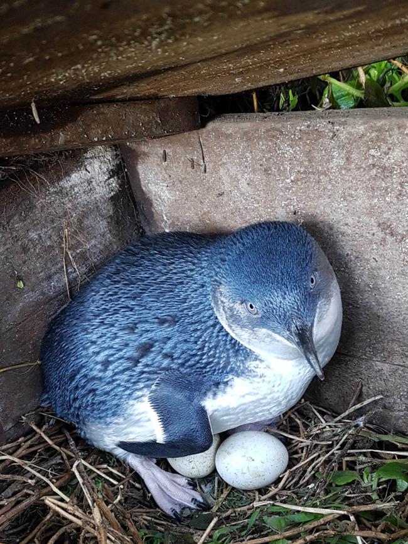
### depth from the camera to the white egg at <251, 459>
24.0 inches.

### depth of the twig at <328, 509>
22.7 inches.

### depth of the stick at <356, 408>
25.8 inches.

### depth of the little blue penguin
23.6 inches.

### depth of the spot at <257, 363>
23.4 inches.

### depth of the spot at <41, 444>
26.5 inches.

